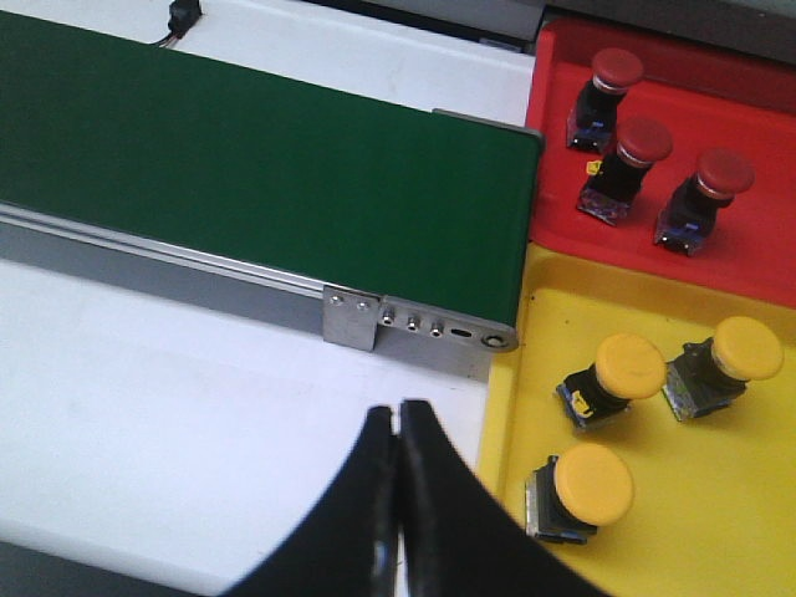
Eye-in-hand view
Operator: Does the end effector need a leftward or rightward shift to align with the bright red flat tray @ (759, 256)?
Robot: That's right.
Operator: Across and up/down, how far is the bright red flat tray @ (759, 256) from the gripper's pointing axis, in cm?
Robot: It's 27.0 cm right and 7.3 cm down.
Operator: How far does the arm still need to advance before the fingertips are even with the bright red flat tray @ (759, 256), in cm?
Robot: Estimated 34.8 cm.
